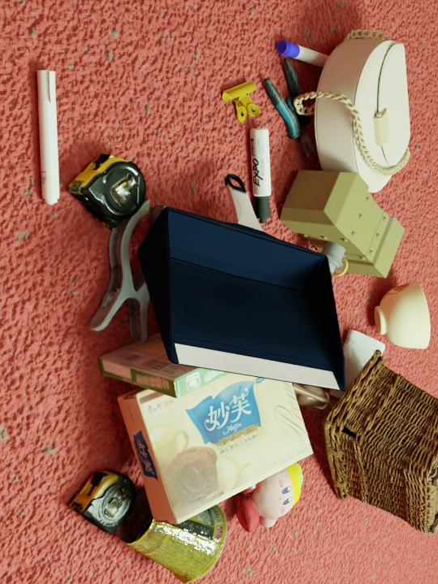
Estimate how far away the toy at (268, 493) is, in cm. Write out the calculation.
Edge pixels: (235, 515), (303, 477)
Real span ≈ 11.3 cm
Span in pixels = √((303 − 235)² + (515 − 477)²) = 78 px
Focal length ≈ 750 px
Distance = focal length × real span / span in pixels = 750 × 11.3 / 78 = 108.7 cm
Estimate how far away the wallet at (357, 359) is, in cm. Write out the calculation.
Edge pixels: (359, 331), (338, 397)
Real span ≈ 11.5 cm
Span in pixels = √((359 − 338)² + (397 − 331)²) = 69 px
Distance = focal length × real span / span in pixels = 750 × 11.5 / 69 = 125.0 cm
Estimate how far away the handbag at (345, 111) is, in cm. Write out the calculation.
Edge pixels: (368, 30), (369, 192)
Real span ≈ 23.9 cm
Span in pixels = √((369 − 368)² + (192 − 30)²) = 162 px
Distance = focal length × real span / span in pixels = 750 × 23.9 / 162 = 110.6 cm
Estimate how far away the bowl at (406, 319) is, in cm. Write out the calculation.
Edge pixels: (412, 281), (412, 348)
Real span ≈ 11.5 cm
Span in pixels = 348 − 281 = 67 px
Distance = focal length × real span / span in pixels = 750 × 11.5 / 67 = 128.7 cm
